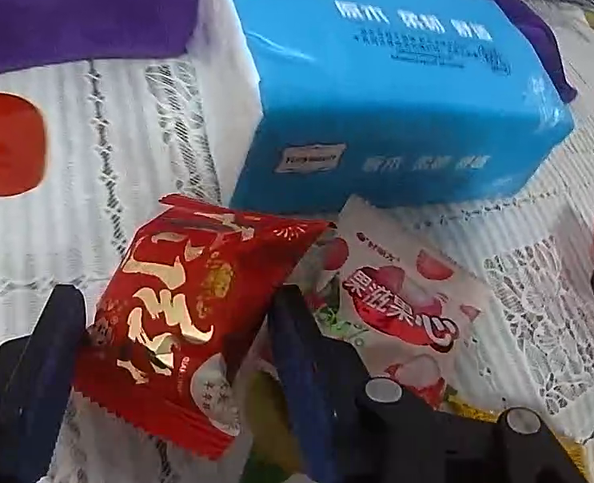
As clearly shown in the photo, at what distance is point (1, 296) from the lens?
13.5cm

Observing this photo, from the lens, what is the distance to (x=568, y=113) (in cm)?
19.3

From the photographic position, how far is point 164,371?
0.334 feet

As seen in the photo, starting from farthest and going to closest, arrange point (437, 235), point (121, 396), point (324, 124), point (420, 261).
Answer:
point (437, 235)
point (420, 261)
point (324, 124)
point (121, 396)

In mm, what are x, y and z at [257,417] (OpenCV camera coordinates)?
(-10, 54, 145)

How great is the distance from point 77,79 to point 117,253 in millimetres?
84

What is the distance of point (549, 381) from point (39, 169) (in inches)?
8.90

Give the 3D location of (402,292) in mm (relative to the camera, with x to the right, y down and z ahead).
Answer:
(37, 18, 169)

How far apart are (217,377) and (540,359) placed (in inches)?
6.13

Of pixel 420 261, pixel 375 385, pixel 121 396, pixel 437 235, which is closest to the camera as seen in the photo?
pixel 375 385

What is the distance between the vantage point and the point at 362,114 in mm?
150

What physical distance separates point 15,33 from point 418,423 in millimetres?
196

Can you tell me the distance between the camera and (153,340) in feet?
0.337

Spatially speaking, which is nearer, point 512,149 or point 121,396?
point 121,396

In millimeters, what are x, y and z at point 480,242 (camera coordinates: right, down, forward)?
(85, 3, 215)

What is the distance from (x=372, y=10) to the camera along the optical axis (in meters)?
0.169

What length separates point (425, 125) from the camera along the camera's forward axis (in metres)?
0.165

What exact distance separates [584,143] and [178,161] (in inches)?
10.89

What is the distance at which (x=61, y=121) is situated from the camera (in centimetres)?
17.3

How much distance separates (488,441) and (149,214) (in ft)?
0.436

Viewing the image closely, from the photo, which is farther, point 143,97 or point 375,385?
point 143,97

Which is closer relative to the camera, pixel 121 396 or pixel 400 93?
pixel 121 396

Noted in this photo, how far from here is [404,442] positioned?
0.240 ft
